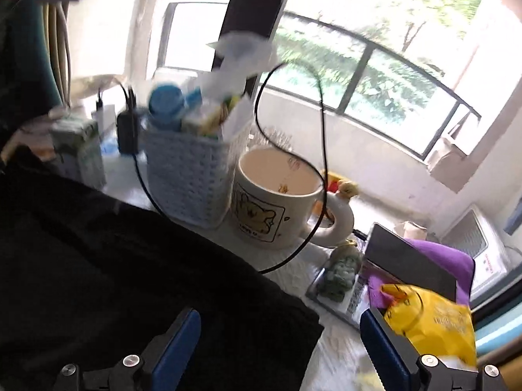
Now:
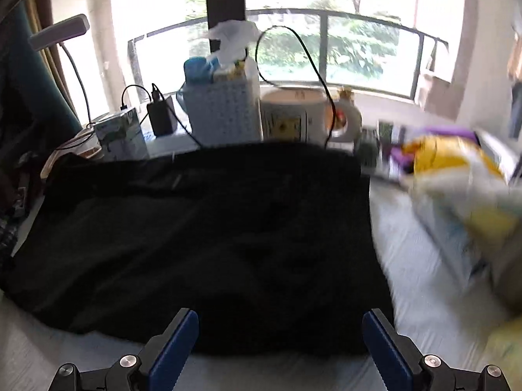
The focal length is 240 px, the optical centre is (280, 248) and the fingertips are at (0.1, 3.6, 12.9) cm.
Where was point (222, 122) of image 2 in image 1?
[181, 184]
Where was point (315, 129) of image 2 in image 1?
[291, 225]
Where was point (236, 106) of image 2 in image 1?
[201, 170]
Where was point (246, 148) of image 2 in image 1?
[193, 243]
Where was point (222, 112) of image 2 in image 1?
[182, 172]
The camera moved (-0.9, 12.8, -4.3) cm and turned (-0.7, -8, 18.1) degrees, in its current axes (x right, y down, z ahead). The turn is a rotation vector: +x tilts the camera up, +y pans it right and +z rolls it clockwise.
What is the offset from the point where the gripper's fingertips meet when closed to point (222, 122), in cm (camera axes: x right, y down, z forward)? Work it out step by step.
In image 1: (181, 184)
Lens distortion: too large to triangulate
Estimated depth ≈ 28.2 cm
Right of the camera ≈ -7.7 cm
Down from the camera ≈ -16.8 cm
From the fingertips = (right, down, depth) - fingertips = (-7.7, -16.8, 28.2) - (0.1, 3.6, 12.9) = (-7.8, -20.4, 15.3) cm
If I closed now, would that point be between the fingertips? no
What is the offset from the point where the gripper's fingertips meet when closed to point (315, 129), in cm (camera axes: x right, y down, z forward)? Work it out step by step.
In image 1: (291, 225)
Lens distortion: too large to triangulate
Estimated depth ≈ 29.4 cm
Right of the camera ≈ 4.7 cm
Down from the camera ≈ -16.1 cm
From the fingertips = (right, down, depth) - fingertips = (4.7, -16.1, 29.4) - (0.1, 3.6, 12.9) = (4.6, -19.7, 16.5) cm
If I closed now, would that point be between the fingertips? no
